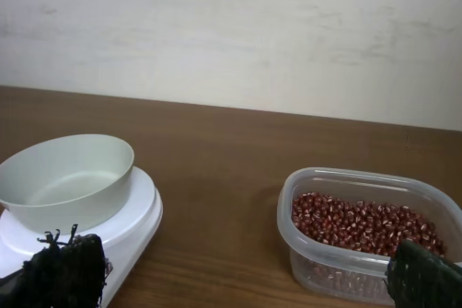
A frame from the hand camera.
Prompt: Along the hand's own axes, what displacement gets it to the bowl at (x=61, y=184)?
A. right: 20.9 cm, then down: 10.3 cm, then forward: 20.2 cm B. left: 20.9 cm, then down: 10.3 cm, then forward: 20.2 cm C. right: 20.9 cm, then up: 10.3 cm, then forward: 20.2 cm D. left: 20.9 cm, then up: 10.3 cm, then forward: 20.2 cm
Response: B

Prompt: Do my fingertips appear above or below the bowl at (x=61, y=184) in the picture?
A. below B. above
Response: A

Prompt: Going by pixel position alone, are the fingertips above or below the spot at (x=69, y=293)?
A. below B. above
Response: B

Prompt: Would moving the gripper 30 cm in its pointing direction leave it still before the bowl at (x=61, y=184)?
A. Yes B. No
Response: B

